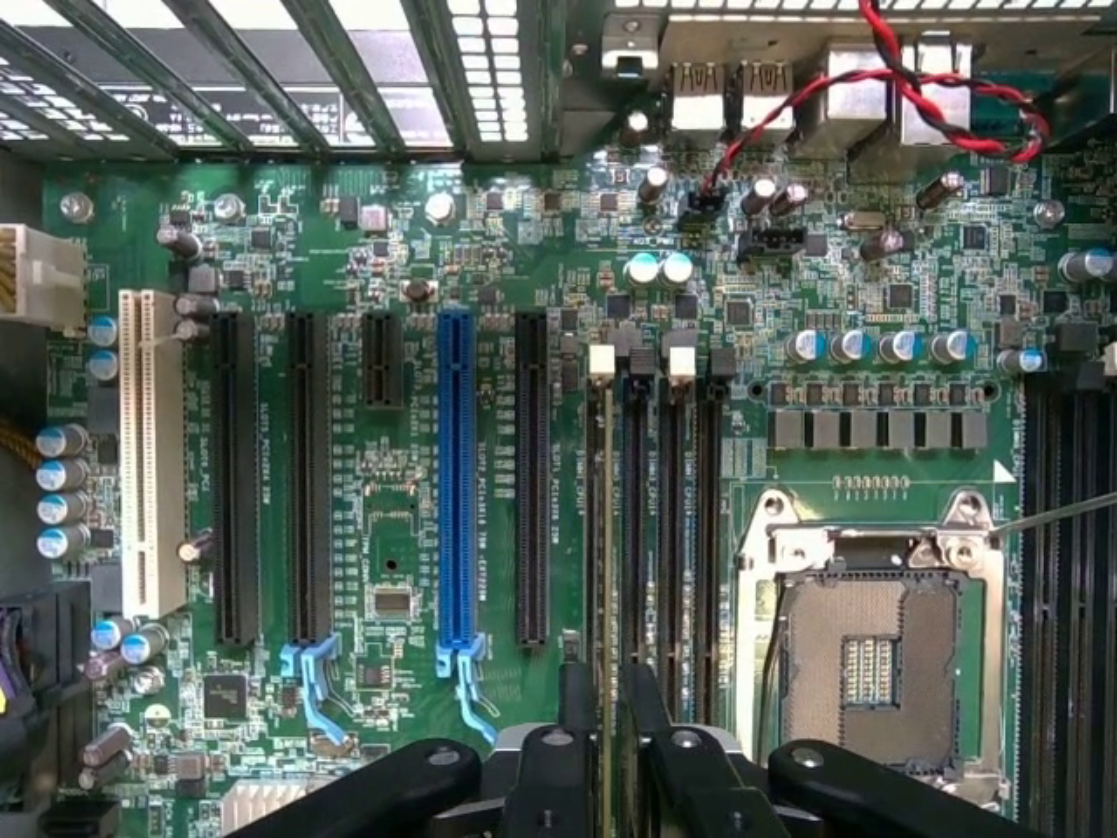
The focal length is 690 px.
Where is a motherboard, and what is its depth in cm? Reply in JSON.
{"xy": [444, 432], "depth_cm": 18.7}
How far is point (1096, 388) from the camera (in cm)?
17.5
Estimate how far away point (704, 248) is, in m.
0.192
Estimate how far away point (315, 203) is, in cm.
19.0
